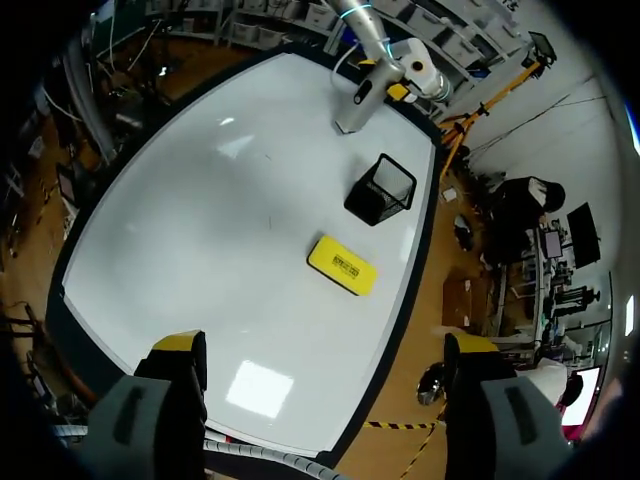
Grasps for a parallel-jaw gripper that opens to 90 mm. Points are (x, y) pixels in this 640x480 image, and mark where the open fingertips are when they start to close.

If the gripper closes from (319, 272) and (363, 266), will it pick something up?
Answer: No

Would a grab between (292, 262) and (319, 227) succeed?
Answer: No

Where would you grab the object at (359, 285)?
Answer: [[326, 288], [349, 247]]

